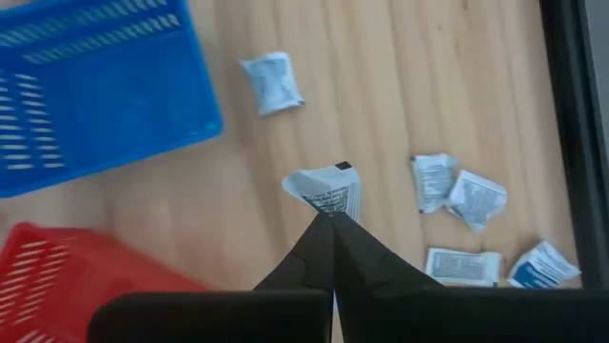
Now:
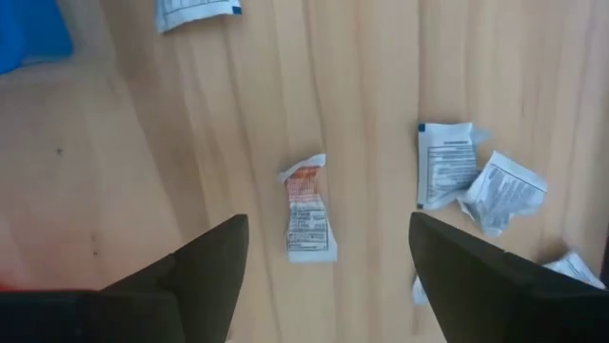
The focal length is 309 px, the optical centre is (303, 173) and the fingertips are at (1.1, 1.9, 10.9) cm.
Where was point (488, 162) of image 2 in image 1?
[459, 177]
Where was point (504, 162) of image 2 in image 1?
[471, 177]
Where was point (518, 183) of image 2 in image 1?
[484, 190]
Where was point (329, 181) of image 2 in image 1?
[359, 197]
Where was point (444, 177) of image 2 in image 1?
[433, 189]
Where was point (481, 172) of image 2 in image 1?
[456, 184]
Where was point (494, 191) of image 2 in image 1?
[469, 196]
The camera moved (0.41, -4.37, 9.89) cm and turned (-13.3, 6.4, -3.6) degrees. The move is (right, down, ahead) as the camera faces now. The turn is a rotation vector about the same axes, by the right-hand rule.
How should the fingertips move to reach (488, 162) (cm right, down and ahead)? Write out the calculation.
Same point in image 1: (459, 177)
Lens distortion: small
Without the rotation = (459, 177) rotated by (13.3, -6.4, 3.6) degrees = (422, 114)
Parallax in x = 422 - 488 = -66 px
Pixels from centre = 422 - 303 = 119 px
Depth = (focal length × move right - pixels from centre × move ahead) / parallax = (309 × 0.41 - 119 × 9.89) / (-66) = (126.69 - 1176.91) / (-66) = -1050.22 / (-66) = 15.9 cm
Right of the camera = (x - centre x) × depth / focal length = (488 - 303) × 15.9 / 309 = 9.5 cm
Down from the camera = (y - centre y) × depth / focal length = (162 - 173) × 15.9 / 309 = -0.6 cm
From the fingertips = (right, down, depth) - fingertips = (9.5, -0.6, 15.9) - (1.1, 1.9, 10.9) = (8.4, -2.5, 5.0) cm
Would the fingertips close on that exact spot? no
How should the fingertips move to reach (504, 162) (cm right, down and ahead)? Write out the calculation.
Same point in image 1: (471, 177)
Lens distortion: small
Without the rotation = (471, 177) rotated by (13.3, -6.4, 3.6) degrees = (433, 115)
Parallax in x = 433 - 504 = -71 px
Pixels from centre = 433 - 303 = 130 px
Depth = (focal length × move right - pixels from centre × move ahead) / parallax = (309 × 0.41 - 130 × 9.89) / (-71) = (126.69 - 1285.7) / (-71) = -1159.01 / (-71) = 16.3 cm
Right of the camera = (x - centre x) × depth / focal length = (504 - 303) × 16.3 / 309 = 10.6 cm
Down from the camera = (y - centre y) × depth / focal length = (162 - 173) × 16.3 / 309 = -0.6 cm
From the fingertips = (right, down, depth) - fingertips = (10.6, -0.6, 16.3) - (1.1, 1.9, 10.9) = (9.5, -2.5, 5.4) cm
Would the fingertips close on that exact spot? no
